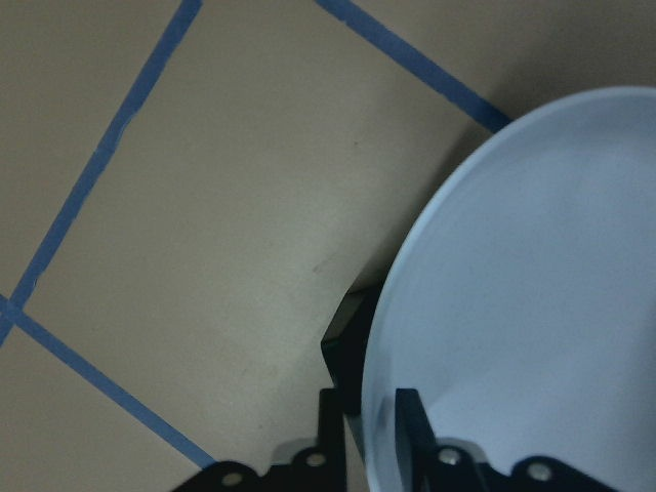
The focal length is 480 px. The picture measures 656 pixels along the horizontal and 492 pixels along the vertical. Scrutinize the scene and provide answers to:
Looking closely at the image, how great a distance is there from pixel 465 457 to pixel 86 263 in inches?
9.19

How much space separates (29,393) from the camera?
0.936ft

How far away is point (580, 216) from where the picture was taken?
0.632 feet

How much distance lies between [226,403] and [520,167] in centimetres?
19.9

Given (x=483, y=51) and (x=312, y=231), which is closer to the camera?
(x=483, y=51)

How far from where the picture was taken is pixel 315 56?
9.07 inches

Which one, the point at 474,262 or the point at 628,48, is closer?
the point at 474,262

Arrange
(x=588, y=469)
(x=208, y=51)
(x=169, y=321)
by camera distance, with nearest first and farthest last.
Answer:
(x=588, y=469)
(x=208, y=51)
(x=169, y=321)

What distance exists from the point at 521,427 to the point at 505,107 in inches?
5.68

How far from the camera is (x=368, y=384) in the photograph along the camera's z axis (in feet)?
0.551

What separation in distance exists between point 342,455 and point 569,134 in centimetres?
13.4

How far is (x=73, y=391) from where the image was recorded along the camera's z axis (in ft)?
0.920

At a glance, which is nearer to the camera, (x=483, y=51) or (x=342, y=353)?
(x=342, y=353)

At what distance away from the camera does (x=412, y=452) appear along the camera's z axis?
0.397ft

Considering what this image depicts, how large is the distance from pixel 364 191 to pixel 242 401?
0.136m

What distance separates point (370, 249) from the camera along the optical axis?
0.802 feet

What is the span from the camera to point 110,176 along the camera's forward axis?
10.11 inches

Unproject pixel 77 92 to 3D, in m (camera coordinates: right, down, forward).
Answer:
(-0.136, -0.080, 0.251)

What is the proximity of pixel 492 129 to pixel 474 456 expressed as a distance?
15.6cm

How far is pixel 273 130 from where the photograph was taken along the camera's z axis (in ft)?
0.787

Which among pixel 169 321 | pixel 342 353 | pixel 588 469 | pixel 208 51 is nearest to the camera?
pixel 342 353

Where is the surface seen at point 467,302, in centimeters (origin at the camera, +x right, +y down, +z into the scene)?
(5.3, 2.4, 19.4)

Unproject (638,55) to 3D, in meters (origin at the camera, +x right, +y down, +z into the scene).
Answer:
(0.133, -0.083, 0.210)
